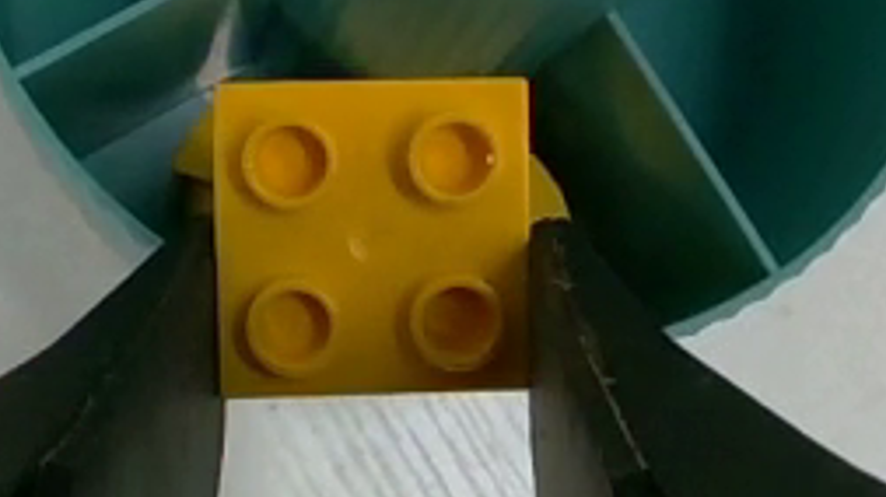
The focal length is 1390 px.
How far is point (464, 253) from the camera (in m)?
0.14
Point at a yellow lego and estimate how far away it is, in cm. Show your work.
Position in the image: (372, 201)
Endpoints: (217, 241), (526, 233)
Size in pixels = √((526 − 217)² + (241 − 233)²) = 309 px
True size ≈ 3.0 cm
Depth = focal length × true size / size in pixels = 1390 × 3.0 / 309 = 13.5 cm
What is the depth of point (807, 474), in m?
0.08
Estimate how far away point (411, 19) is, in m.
0.18
